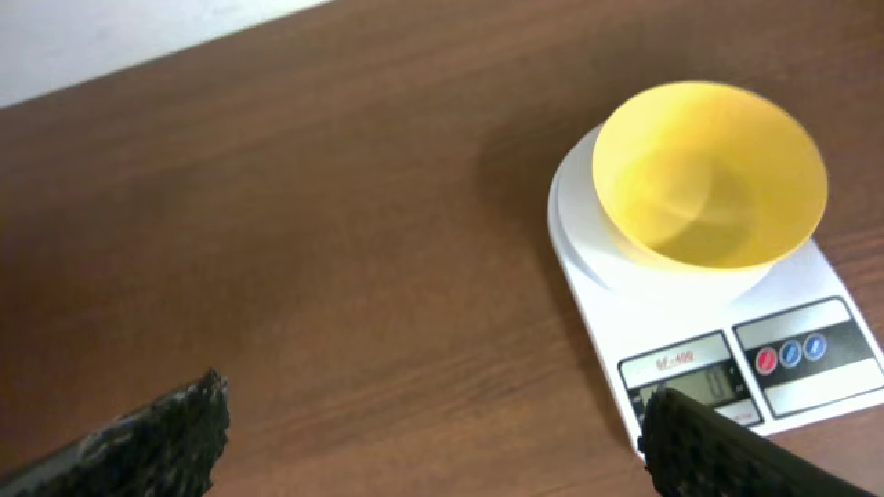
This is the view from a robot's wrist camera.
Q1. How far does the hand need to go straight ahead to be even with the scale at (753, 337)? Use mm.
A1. 147 mm forward.

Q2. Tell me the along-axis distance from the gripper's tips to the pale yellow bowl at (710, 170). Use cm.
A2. 21.0 cm ahead.

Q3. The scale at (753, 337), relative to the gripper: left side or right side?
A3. Right.

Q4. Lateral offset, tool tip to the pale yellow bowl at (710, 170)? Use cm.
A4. It's 17.3 cm to the right.

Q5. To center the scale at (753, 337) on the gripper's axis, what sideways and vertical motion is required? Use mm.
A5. The gripper should go 188 mm to the right and 93 mm down.

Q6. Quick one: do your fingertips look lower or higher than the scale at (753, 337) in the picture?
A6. The fingertips are lower in the picture.

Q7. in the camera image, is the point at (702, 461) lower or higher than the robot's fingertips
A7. In the camera image, the point at (702, 461) appears lower than the robot's fingertips.

